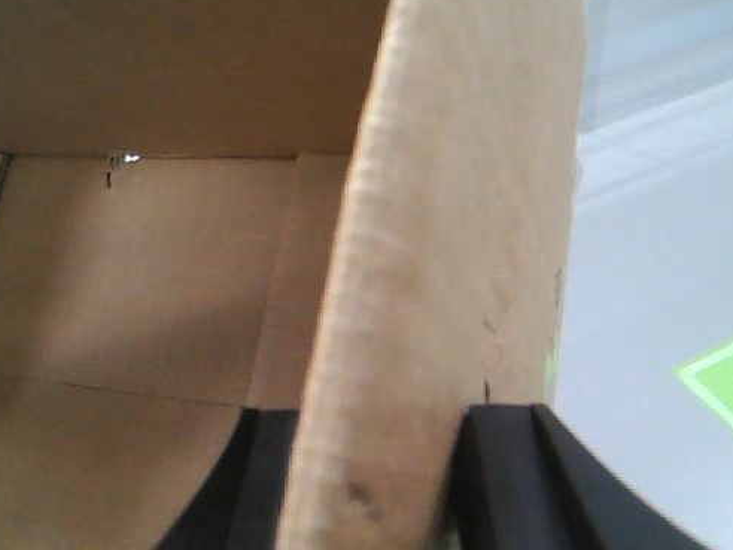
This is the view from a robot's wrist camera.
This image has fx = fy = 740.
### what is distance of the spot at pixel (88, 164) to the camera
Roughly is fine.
Approximately 40 centimetres.

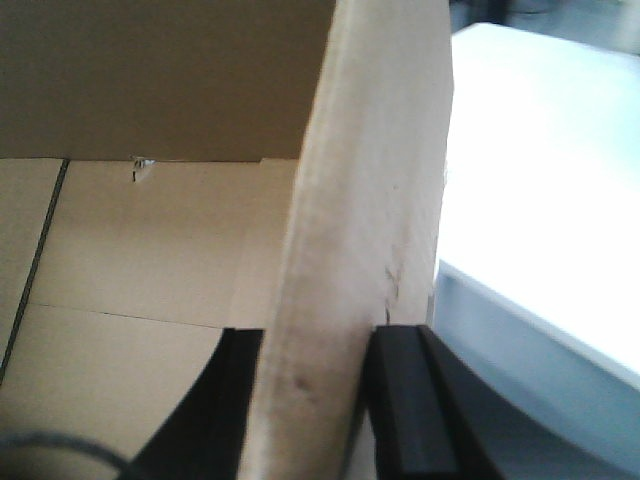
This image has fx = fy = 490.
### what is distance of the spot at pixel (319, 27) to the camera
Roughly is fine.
Approximately 23 centimetres.

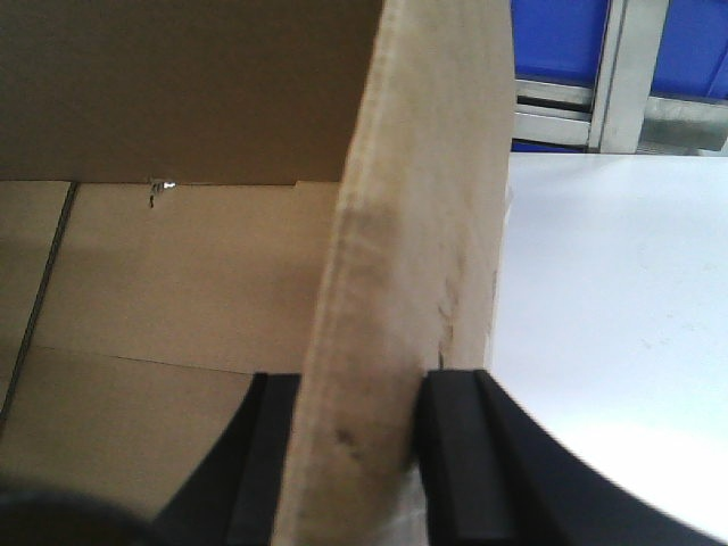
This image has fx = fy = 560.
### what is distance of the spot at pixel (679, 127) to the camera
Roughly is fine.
Approximately 73 centimetres.

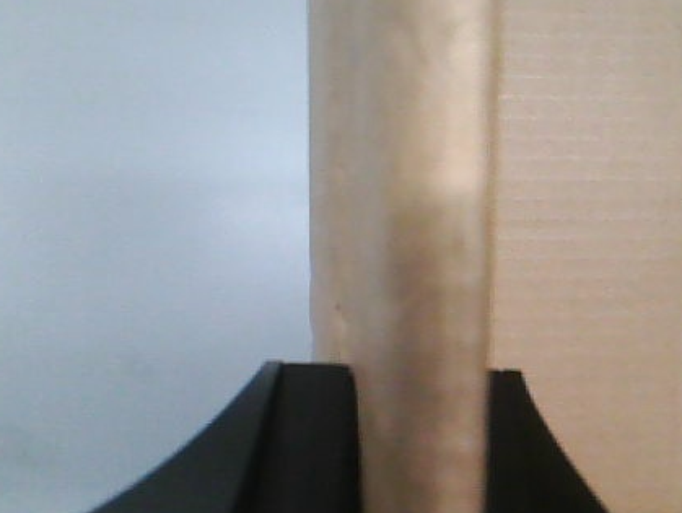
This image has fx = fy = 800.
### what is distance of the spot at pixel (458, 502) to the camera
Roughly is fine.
Approximately 9 centimetres.

